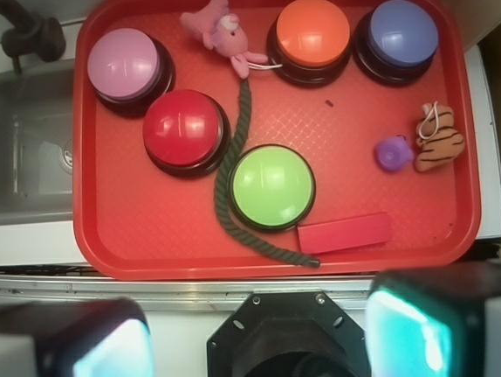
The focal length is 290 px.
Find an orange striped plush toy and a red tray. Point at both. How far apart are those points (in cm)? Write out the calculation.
Orange striped plush toy: pixel (439, 141), depth ≈ 26.3 cm
Red tray: pixel (147, 226), depth ≈ 28.6 cm
Difference across the image ≈ 29.3 cm
Depth difference = 28.6 - 26.3 = 2.3 cm
Total distance = sqrt(difference across the image^2 + depth difference^2) = sqrt(29.3^2 + 2.3^2) = 29.4 cm
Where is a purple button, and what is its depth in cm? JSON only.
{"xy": [123, 60], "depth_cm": 25.6}
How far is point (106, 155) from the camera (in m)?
0.29
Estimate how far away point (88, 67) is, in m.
0.26
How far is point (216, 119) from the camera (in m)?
0.26
